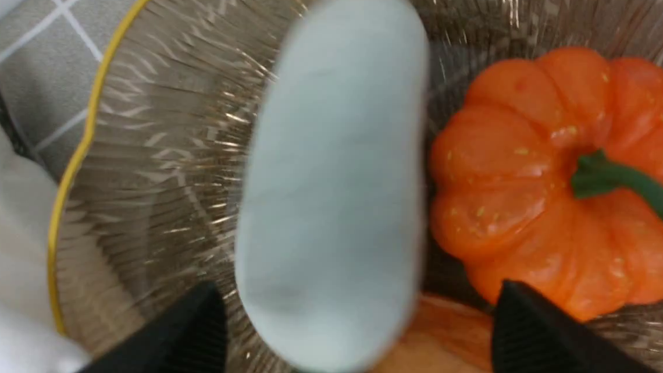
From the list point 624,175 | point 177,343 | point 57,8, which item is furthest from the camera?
point 57,8

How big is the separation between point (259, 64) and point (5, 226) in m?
0.132

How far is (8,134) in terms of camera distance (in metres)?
0.254

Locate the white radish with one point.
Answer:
(334, 177)

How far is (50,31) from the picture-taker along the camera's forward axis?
0.841 feet

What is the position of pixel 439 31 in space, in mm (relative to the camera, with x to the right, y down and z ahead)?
(45, -64, 217)

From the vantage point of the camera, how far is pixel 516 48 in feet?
0.687

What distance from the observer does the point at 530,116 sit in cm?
17.0

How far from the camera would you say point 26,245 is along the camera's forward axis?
23.1 centimetres

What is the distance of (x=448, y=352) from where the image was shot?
0.561 feet

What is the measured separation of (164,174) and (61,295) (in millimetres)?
64

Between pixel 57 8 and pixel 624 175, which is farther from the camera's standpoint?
pixel 57 8

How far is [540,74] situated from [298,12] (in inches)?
3.80

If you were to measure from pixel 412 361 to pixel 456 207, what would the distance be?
5.4 cm

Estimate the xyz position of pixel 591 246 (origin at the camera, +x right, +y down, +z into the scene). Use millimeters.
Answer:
(78, 18, 156)

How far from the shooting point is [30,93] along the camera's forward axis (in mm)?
261

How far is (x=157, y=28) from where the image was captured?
217 mm

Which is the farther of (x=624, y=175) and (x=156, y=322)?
(x=624, y=175)
